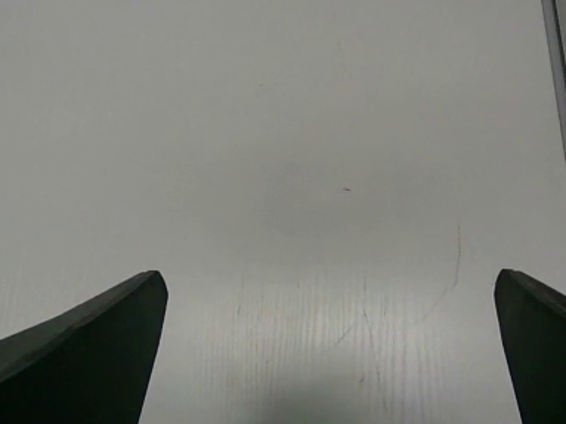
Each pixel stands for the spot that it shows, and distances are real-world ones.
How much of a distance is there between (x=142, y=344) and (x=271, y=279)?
0.294 meters

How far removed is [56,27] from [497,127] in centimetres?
37.2

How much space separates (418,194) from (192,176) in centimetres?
17.6

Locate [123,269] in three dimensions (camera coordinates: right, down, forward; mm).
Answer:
(-117, 43, 439)

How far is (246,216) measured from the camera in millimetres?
444

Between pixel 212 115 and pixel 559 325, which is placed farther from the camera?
pixel 212 115

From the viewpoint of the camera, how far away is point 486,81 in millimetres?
461

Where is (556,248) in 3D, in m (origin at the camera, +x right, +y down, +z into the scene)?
(0.209, 0.028, 0.423)

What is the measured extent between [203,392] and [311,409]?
7.7 cm

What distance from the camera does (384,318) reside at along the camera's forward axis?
41.8 centimetres

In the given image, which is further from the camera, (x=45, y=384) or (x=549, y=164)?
(x=549, y=164)

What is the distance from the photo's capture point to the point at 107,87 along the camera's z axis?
1.571 ft

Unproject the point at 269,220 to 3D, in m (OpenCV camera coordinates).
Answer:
(-0.009, 0.007, 0.442)

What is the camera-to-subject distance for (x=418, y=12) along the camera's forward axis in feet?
1.577

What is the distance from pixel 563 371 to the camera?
0.103 metres

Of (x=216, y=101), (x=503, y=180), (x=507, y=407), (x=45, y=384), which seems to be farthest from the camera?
(x=216, y=101)

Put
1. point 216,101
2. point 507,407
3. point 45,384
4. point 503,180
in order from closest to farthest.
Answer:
point 45,384 < point 507,407 < point 503,180 < point 216,101

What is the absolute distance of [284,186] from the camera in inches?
17.64

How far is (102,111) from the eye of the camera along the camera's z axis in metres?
0.473

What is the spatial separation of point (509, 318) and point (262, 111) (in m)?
0.352

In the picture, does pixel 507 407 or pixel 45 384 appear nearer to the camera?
pixel 45 384

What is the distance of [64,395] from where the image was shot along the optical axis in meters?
0.100

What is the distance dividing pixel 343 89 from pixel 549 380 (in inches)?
14.95
